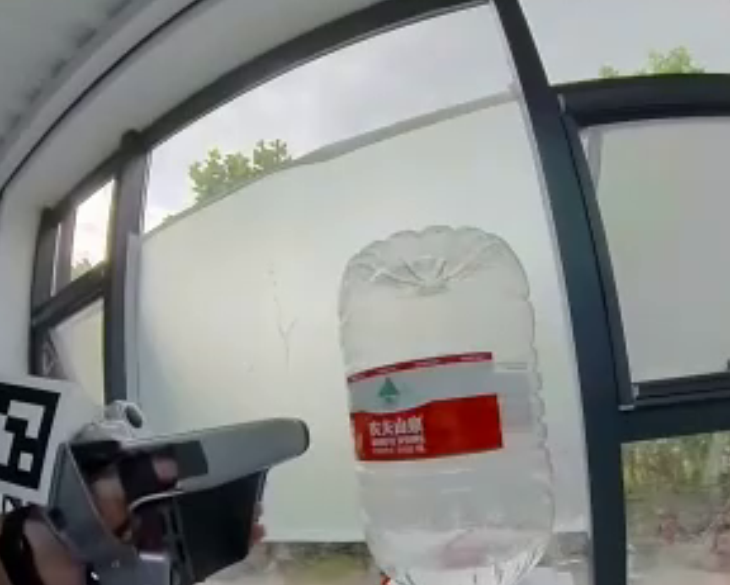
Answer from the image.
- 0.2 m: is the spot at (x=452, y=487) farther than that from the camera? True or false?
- true
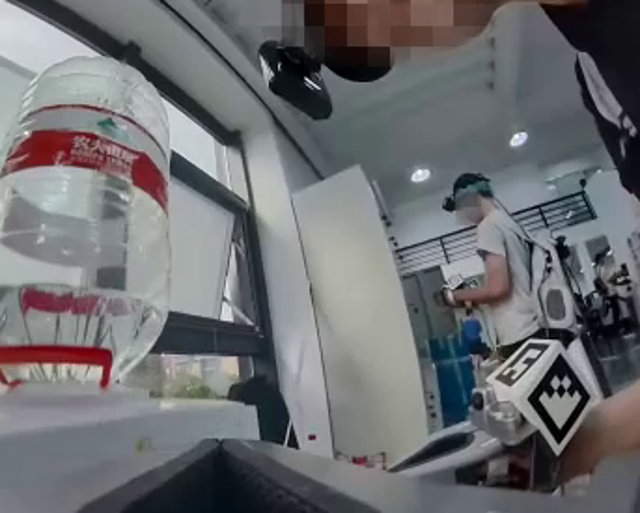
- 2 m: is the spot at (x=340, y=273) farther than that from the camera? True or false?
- false
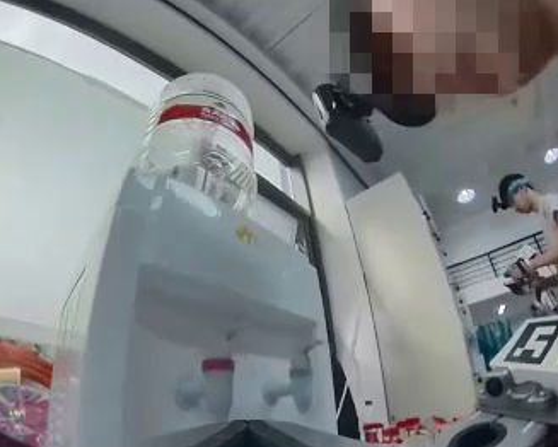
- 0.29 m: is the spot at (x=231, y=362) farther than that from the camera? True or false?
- false
